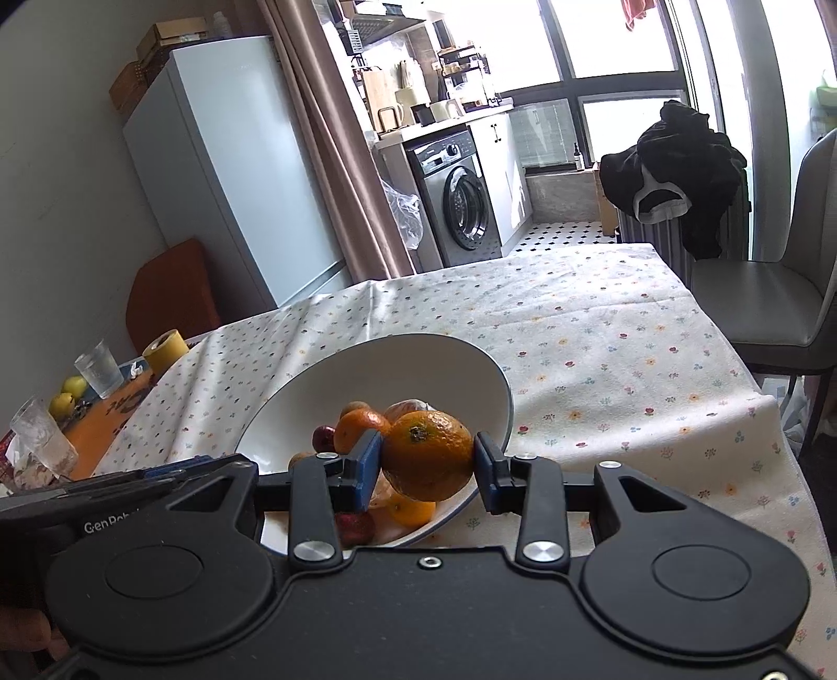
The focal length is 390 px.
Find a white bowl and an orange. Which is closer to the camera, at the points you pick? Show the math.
White bowl: at (443, 371), depth ≈ 29.8 cm
Orange: at (428, 449), depth ≈ 12.1 cm
Depths: 12.1 < 29.8
Closer to the camera: orange
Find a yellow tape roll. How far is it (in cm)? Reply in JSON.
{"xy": [161, 355], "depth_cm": 53.8}
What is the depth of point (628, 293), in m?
0.351
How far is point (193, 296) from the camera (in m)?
1.041
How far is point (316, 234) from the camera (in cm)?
120.2
